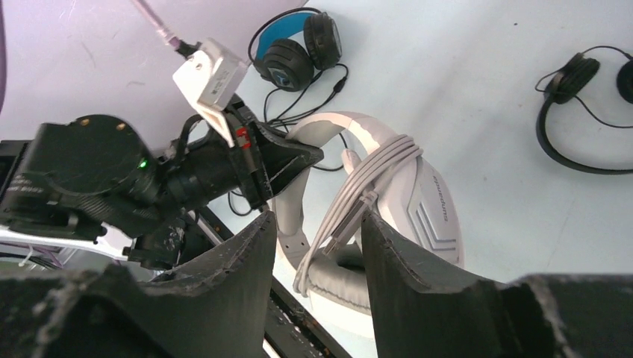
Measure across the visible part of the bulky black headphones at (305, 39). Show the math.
Real size ≈ 17.0 cm
Endpoints: (261, 74), (332, 19)
Apparent size = √((332 - 261)² + (74 - 19)²) = 90 px
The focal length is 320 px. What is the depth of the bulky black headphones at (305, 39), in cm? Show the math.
Distance from the camera = focal length · real size / apparent size = 320 · 17.0 / 90 = 60.4 cm
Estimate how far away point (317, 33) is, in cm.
57.2
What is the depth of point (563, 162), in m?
0.44
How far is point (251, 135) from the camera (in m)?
0.27
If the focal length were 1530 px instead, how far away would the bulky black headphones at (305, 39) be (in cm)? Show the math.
Distance from the camera = focal length · real size / apparent size = 1530 · 17.0 / 90 = 289.0 cm
